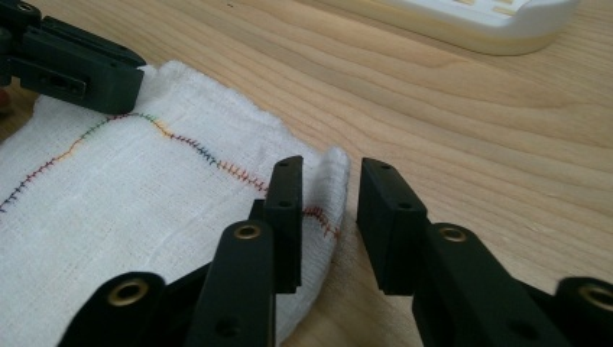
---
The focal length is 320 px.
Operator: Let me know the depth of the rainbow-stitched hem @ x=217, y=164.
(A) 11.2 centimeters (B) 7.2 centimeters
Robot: A
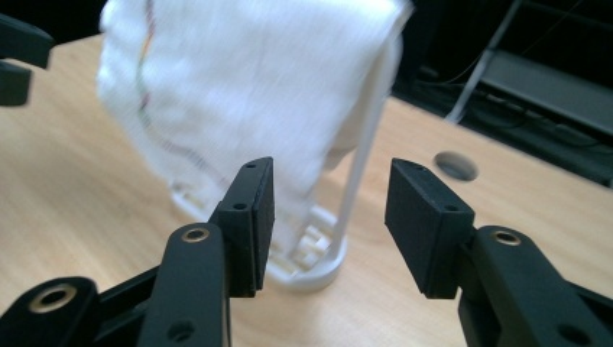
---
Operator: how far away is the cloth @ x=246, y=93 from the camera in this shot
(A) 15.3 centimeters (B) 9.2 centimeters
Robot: A
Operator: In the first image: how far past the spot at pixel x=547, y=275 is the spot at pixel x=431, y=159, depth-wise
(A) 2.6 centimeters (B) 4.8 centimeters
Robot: A
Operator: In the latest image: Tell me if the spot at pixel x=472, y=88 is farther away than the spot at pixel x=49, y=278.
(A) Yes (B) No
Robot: A
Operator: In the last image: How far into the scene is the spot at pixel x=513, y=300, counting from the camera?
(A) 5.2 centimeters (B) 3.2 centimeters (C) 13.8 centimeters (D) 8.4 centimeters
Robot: A
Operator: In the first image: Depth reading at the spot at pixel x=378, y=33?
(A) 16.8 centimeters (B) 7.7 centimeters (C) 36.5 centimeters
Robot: A
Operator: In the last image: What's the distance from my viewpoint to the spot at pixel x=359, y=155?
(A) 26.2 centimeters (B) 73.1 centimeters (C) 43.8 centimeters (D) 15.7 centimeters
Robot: D
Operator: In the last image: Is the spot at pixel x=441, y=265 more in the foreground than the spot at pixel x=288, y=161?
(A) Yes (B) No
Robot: A
